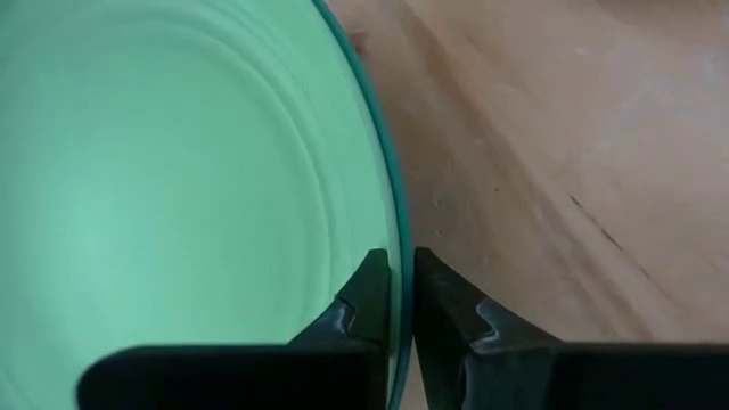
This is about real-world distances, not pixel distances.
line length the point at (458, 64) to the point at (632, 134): 0.069 meters
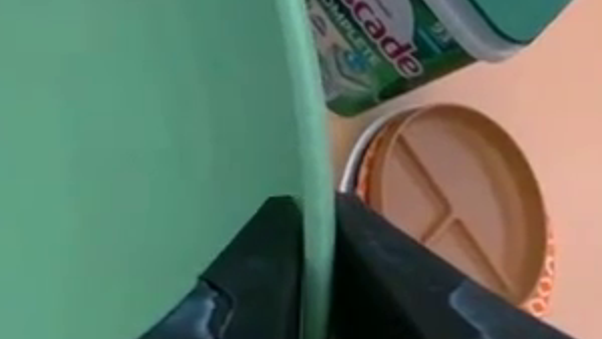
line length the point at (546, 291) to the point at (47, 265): 0.529 meters
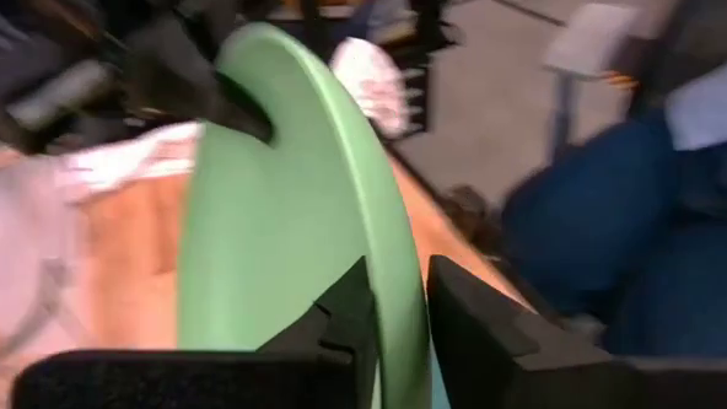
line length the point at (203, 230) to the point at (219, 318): 0.052 meters
